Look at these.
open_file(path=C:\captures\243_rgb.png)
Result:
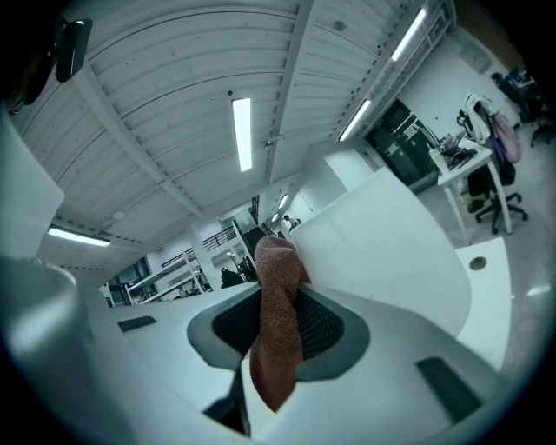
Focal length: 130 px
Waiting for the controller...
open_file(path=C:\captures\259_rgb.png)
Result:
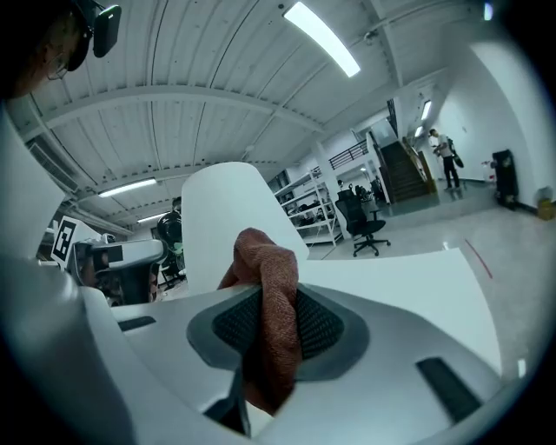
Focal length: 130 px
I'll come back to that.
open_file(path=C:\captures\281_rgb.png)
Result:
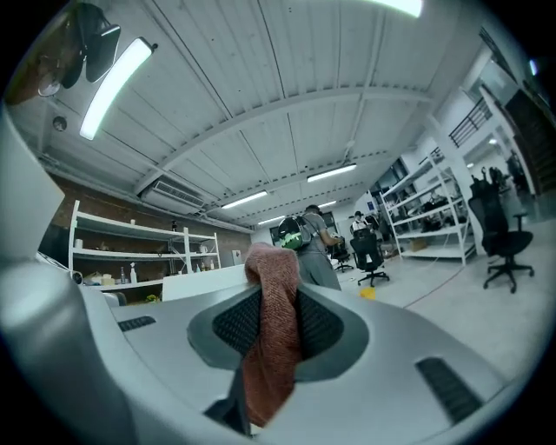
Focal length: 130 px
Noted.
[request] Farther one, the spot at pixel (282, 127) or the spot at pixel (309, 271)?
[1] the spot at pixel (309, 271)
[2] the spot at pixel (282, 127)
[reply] 2
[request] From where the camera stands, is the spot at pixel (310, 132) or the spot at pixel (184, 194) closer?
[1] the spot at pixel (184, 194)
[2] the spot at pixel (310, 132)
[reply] 2
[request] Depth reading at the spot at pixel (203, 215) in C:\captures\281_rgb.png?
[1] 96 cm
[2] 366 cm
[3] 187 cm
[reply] 2
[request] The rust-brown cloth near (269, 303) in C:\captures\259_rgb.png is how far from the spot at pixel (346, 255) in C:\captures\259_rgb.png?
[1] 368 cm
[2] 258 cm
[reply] 2
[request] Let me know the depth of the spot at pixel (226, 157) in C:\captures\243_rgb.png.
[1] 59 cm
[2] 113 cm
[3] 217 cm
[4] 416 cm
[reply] 3
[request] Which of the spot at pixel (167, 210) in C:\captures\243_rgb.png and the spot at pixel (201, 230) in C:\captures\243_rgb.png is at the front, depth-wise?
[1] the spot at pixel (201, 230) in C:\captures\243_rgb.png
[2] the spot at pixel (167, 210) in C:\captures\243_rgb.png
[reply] 2
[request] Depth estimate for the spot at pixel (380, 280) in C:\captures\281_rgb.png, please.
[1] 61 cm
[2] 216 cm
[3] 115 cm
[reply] 2
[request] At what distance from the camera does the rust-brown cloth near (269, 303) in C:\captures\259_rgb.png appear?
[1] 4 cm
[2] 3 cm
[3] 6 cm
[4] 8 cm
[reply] 4
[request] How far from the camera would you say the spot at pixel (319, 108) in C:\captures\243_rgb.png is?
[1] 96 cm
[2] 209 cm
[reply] 2
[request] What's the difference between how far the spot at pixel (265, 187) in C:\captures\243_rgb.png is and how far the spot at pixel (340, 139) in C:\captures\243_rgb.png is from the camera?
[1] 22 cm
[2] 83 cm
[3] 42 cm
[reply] 2
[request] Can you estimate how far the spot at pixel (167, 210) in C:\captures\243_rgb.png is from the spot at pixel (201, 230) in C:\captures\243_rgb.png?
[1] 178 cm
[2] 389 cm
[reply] 2
